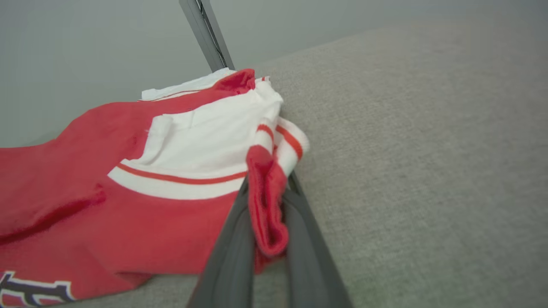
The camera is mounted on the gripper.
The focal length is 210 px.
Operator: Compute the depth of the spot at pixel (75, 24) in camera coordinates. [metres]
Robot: 0.474 m
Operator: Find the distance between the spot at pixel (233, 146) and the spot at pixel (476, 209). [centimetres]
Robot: 14.0 cm
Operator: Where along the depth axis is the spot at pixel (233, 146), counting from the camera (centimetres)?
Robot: 14.8 cm
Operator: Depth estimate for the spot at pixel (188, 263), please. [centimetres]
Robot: 10.0 cm
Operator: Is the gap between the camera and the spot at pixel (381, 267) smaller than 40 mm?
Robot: no
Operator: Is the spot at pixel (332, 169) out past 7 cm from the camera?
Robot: yes
